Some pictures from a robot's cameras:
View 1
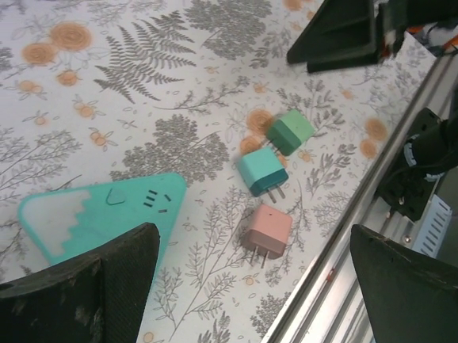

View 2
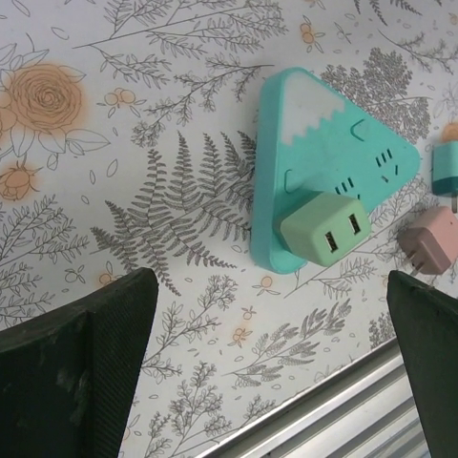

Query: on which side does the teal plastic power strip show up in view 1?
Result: left
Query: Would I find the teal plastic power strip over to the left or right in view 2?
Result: right
